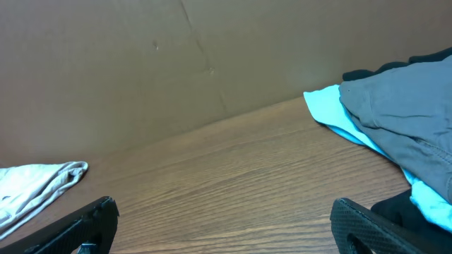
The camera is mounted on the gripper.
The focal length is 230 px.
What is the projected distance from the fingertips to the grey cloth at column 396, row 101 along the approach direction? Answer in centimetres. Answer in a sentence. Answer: Along where the gripper points, the separation between its tips and the grey cloth at column 396, row 101 is 25.1 cm.
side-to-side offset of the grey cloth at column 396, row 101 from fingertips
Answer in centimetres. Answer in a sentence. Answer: To be in line with the grey cloth at column 396, row 101, the fingertips should slide 25.4 cm right.
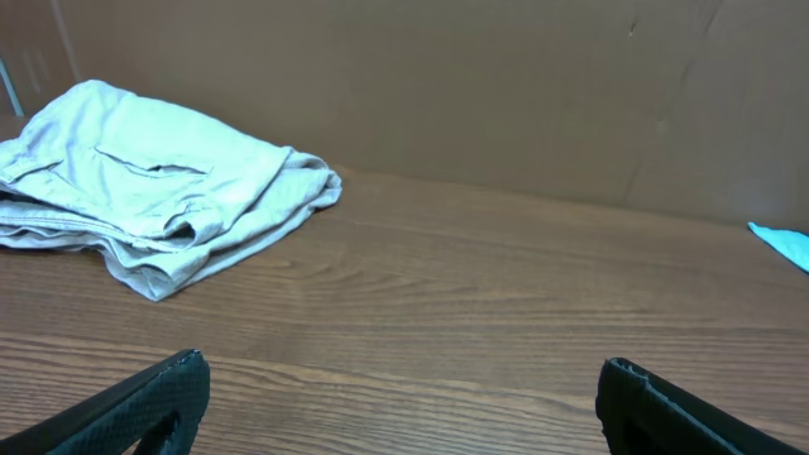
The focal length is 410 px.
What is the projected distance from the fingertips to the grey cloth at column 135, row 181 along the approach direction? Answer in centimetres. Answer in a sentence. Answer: Along where the gripper points, the separation between its tips and the grey cloth at column 135, row 181 is 31.6 cm.
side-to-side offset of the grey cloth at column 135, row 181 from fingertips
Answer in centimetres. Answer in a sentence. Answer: To be in line with the grey cloth at column 135, row 181, the fingertips should slide 27.1 cm left.
